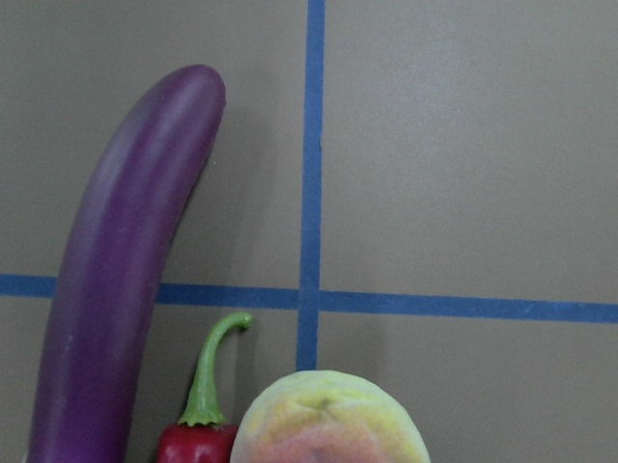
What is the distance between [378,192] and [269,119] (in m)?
0.069

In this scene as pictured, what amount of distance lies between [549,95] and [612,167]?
2.06 inches

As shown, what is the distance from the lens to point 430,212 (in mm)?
231

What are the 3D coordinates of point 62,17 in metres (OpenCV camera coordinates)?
(-0.136, -0.117, 0.245)

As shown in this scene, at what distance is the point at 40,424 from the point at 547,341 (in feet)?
0.739

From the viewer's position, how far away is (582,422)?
0.212m

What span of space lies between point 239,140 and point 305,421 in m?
0.145

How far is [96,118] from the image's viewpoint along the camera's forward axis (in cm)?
23.2

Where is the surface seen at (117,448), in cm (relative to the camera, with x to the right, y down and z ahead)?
(-7.5, 8.5, 17.3)

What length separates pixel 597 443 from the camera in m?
0.210

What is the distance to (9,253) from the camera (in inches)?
8.35

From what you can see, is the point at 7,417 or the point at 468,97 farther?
the point at 468,97

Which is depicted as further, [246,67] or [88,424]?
[246,67]

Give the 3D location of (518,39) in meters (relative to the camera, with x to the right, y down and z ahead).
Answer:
(0.122, -0.111, 0.259)

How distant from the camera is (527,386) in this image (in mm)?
214

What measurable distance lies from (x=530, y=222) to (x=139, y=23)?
0.238 m

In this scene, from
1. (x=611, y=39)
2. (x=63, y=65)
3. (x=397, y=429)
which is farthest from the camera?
(x=611, y=39)

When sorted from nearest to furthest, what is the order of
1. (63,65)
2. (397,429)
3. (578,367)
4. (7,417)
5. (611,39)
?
(397,429)
(7,417)
(578,367)
(63,65)
(611,39)

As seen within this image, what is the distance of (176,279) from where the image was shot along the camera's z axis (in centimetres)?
21.4

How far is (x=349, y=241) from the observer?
22.4cm

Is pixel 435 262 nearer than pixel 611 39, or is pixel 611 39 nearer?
pixel 435 262

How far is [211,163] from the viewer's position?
22.9cm

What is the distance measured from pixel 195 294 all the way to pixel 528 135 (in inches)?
7.72
